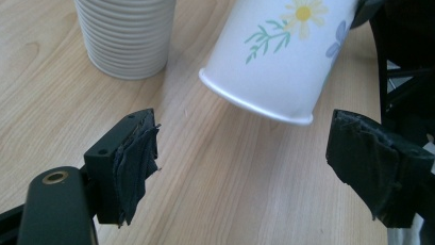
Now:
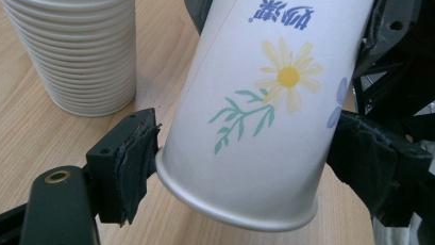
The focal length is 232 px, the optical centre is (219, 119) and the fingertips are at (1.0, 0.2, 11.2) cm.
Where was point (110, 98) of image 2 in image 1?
[144, 63]
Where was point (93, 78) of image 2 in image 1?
[133, 39]
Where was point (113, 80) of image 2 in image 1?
[150, 44]
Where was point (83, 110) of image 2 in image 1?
[118, 71]
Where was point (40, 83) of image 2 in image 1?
[81, 43]
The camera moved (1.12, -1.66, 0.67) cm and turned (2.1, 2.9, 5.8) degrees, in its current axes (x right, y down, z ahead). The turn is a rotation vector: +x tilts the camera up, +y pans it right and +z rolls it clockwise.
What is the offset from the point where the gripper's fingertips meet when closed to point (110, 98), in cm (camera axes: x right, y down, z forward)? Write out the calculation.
Match in image 1: (144, 63)
Lens distortion: small
Corrected for the turn = (144, 63) rotated by (-2.1, -2.9, -5.8) degrees = (127, 79)
Disparity in y = 79 - 98 = -19 px
Pixels from centre = 79 - 119 = -40 px
Depth = (focal length × move down - pixels from centre × move ahead) / disparity = (232 × (-1.66) - (-40) × 0.67) / (-19) = (-385.12 - (-26.8)) / (-19) = -358.32 / (-19) = 18.9 cm
Right of the camera = (x - centre x) × depth / focal length = (110 - 219) × 18.9 / 232 = -8.9 cm
Down from the camera = (y - centre y) × depth / focal length = (98 - 119) × 18.9 / 232 = -1.7 cm
Offset = (right, down, depth) - fingertips = (-8.9, -1.7, 18.9) - (1.0, 0.2, 11.2) = (-9.9, -1.9, 7.7) cm
If I closed now, would that point be between the fingertips? no
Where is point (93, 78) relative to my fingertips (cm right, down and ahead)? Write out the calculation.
Match in image 1: (133, 39)
Lens distortion: small
Corrected for the turn = (133, 39) rotated by (-2.1, -2.9, -5.8) degrees = (113, 57)
Disparity in y = 57 - 78 = -21 px
Pixels from centre = 57 - 119 = -62 px
Depth = (focal length × move down - pixels from centre × move ahead) / disparity = (232 × (-1.66) - (-62) × 0.67) / (-21) = (-385.12 - (-41.54)) / (-21) = -343.58 / (-21) = 16.4 cm
Right of the camera = (x - centre x) × depth / focal length = (93 - 219) × 16.4 / 232 = -8.9 cm
Down from the camera = (y - centre y) × depth / focal length = (78 - 119) × 16.4 / 232 = -2.9 cm
Offset = (right, down, depth) - fingertips = (-8.9, -2.9, 16.4) - (1.0, 0.2, 11.2) = (-9.9, -3.1, 5.2) cm
If I closed now, would that point be between the fingertips? no
